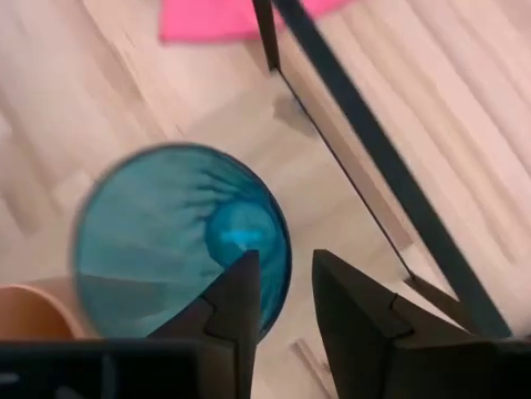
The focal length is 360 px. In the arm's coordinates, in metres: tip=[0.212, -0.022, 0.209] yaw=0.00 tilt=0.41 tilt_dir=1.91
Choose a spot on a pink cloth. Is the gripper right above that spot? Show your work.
Pink cloth: pixel (195, 20)
Going straight down, the gripper lands at: (303, 231)
Offset right in the picture: about -0.106 m
Offset up in the picture: about 0.201 m
Picture right, in the arm's axes = (cos(yaw), sin(yaw)) = (cos(0.00), sin(0.00)) = (1.000, 0.000)
Picture up, in the arm's axes = (-sin(yaw), cos(yaw)) = (0.000, 1.000)
Move = offset right * picture right + offset up * picture up = -0.106 * (1.000, 0.000) + 0.201 * (0.000, 1.000) = (-0.106, 0.201) m
Goal = tip + move = (0.212, -0.022) + (-0.106, 0.201) = (0.106, 0.179) m
Distance to move = sqrt((-0.106)^2 + 0.201^2) = 0.227 m
Lined up (within 0.02 m)? 0.227 >= 0.02, so no
